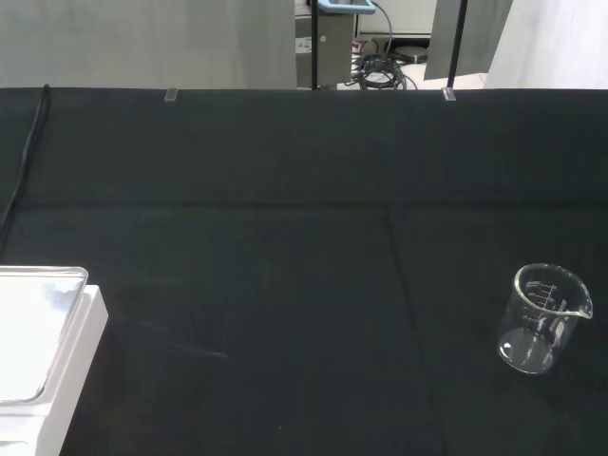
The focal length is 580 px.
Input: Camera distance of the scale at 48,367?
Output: Its depth is about 21.3 inches.
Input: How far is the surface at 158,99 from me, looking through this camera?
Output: It's roughly 42.6 inches from the lens.
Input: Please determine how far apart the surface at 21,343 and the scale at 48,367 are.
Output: About 1.8 inches apart.
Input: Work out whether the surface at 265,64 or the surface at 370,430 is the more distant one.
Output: The surface at 265,64 is further away.
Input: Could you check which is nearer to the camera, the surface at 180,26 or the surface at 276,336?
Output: The surface at 276,336 is closer to the camera.
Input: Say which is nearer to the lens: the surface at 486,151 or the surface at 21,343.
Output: The closer one is the surface at 21,343.
